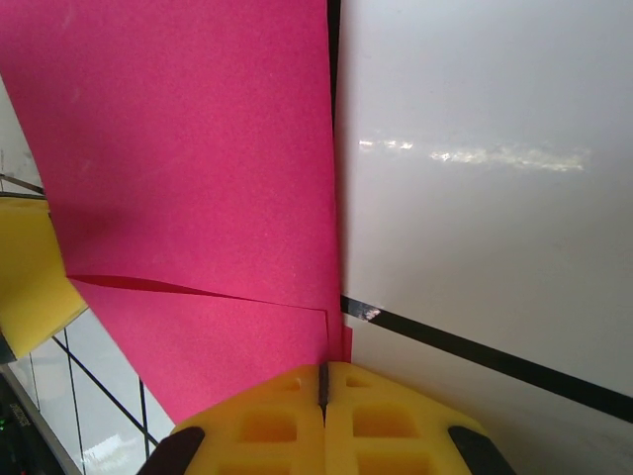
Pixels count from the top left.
1. Does the glossy tile at <475, 152> or the paper at <199, 149> sit farther from the camera?
the paper
2. Does pixel <200, 380> or pixel <228, 113> sit farther from the camera?
pixel <200, 380>
3. Does pixel <213, 266> or pixel <540, 350> sit farther from the camera?
pixel <213, 266>
4. Does pixel <497, 387> or pixel <200, 236> sit farther from the camera?
pixel <200, 236>
5. How far from the camera would you say pixel <230, 139> is (inches)?
3.5 inches
6. What's the as-the-crow-flies distance from the glossy tile at <475, 152> to pixel <213, 266> (inches)?
2.7 inches
